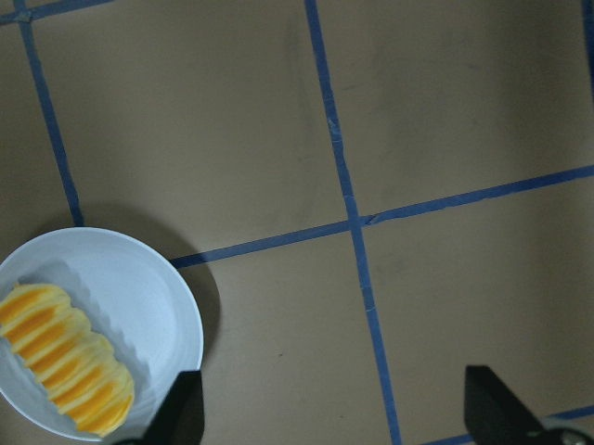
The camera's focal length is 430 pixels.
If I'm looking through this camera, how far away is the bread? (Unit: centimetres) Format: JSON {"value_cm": 36.4}
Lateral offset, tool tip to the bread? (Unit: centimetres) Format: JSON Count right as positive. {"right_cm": -20.7}
